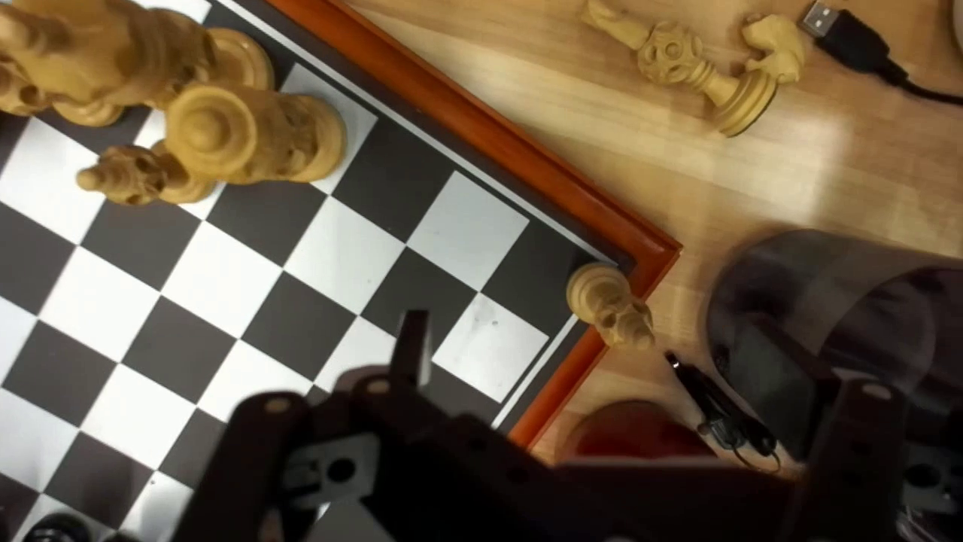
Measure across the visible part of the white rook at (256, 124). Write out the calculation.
True size ≈ 2.6 cm
Edge pixels: (251, 183), (259, 90)
Size in pixels = √((259 - 251)² + (183 - 90)²) = 93 px
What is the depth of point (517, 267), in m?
0.251
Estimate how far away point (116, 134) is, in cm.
23.3
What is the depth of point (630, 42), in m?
0.232
